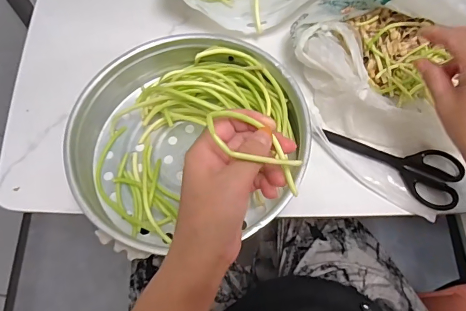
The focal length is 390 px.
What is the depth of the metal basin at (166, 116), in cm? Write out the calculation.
Edges: (63, 144), (310, 144)
Physical span across the line of sight ≈ 28.4 cm
Span in the image = 310 − 63 = 247 px
Distance = focal length × physical span / span in the image = 390 × 28.4 / 247 = 44.8 cm
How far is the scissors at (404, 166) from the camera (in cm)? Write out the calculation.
Edges: (322, 129), (446, 211)
Physical span across the line of sight ≈ 17.2 cm
Span in the image = √((446 − 322)² + (211 − 129)²) = 149 px
Distance = focal length × physical span / span in the image = 390 × 17.2 / 149 = 45.0 cm
